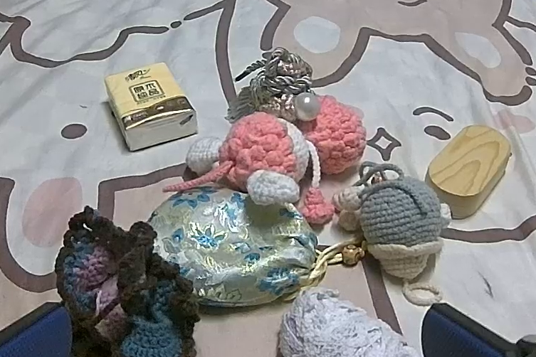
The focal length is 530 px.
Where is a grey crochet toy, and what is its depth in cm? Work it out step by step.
Location: (399, 215)
Edge pixels: (356, 185), (436, 252)
Apparent size = √((436 - 356)² + (252 - 185)²) = 104 px
Actual size ≈ 6.3 cm
Distance = focal length × actual size / apparent size = 530 × 6.3 / 104 = 32.1 cm
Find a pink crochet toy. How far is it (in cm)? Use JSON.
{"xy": [265, 154], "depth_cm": 31.4}
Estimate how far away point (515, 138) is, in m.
0.397
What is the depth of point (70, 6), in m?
0.538
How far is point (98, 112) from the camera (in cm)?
42.0
